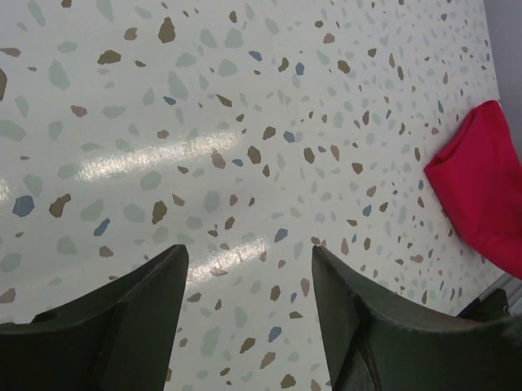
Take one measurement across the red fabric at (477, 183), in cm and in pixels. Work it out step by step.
Physical size ≈ 22.8 cm
Edge pixels: (460, 130), (506, 271)
Apparent size = √((506 - 460)² + (271 - 130)²) = 148 px
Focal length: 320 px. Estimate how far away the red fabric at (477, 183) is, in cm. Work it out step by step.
Distance from the camera = focal length × physical size / apparent size = 320 × 22.8 / 148 = 49.3 cm
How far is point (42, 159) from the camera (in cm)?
23.4
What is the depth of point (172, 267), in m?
0.123
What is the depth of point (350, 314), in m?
0.085
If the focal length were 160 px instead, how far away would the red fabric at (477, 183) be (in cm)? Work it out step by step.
Distance from the camera = focal length × physical size / apparent size = 160 × 22.8 / 148 = 24.6 cm
